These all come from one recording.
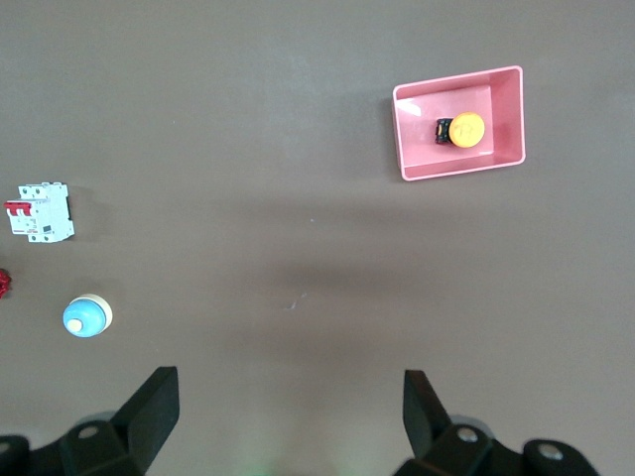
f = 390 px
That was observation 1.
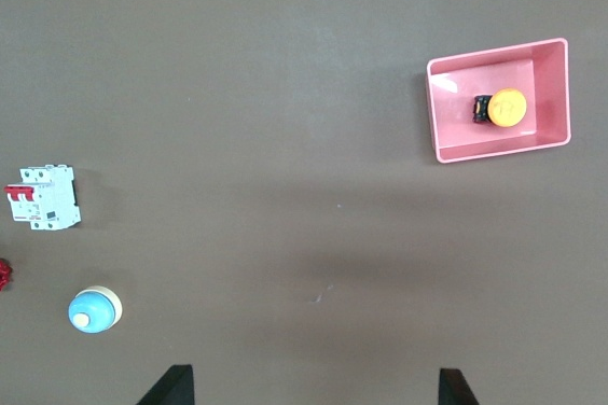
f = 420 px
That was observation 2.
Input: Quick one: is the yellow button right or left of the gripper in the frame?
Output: Right.
